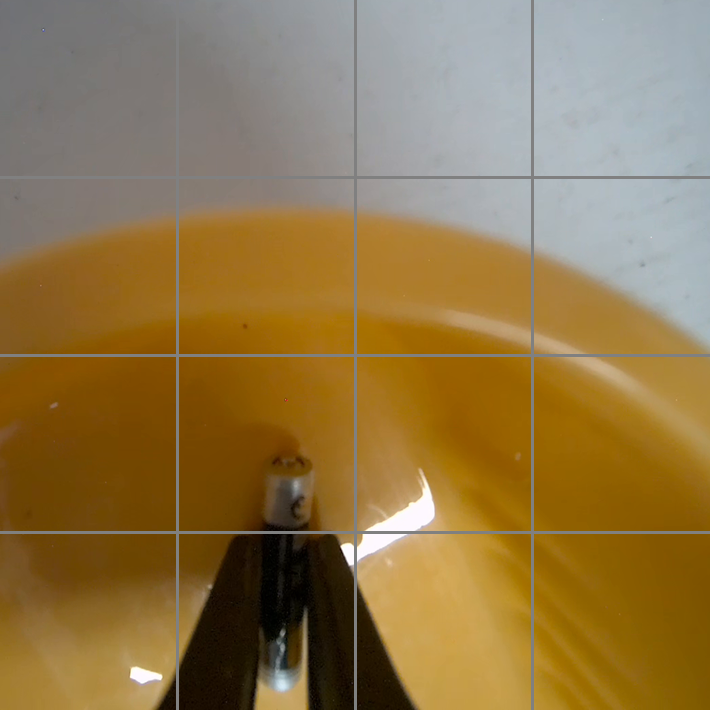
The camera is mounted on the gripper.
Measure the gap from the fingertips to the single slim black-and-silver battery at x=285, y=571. roughly 0.007 m
